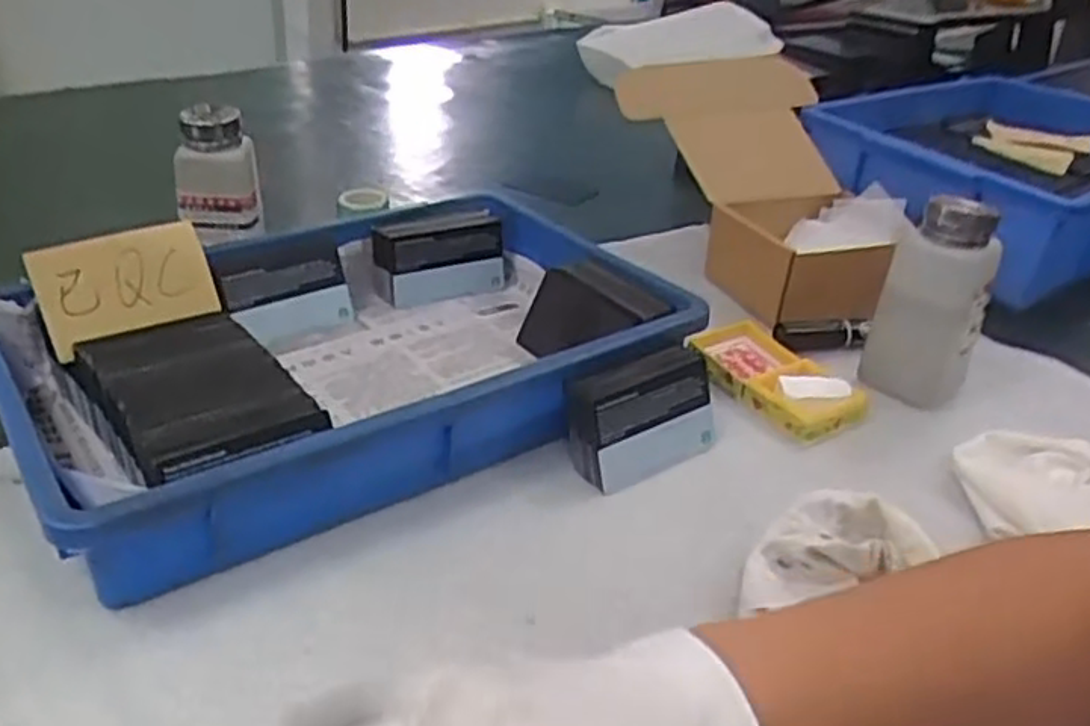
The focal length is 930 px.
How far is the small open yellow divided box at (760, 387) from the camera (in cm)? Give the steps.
Edge pixels: (696, 333), (850, 426)
Real size ≈ 11.4 cm
Size in pixels = √((850 − 696)² + (426 − 333)²) = 180 px
Distance from the camera = focal length × real size ÷ size in pixels = 930 × 11.4 ÷ 180 = 58.9 cm
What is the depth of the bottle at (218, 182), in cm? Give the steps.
Edge pixels: (205, 103), (222, 241)
Real size ≈ 9.9 cm
Size in pixels = √((222 − 205)² + (241 − 103)²) = 139 px
Distance from the camera = focal length × real size ÷ size in pixels = 930 × 9.9 ÷ 139 = 66.2 cm
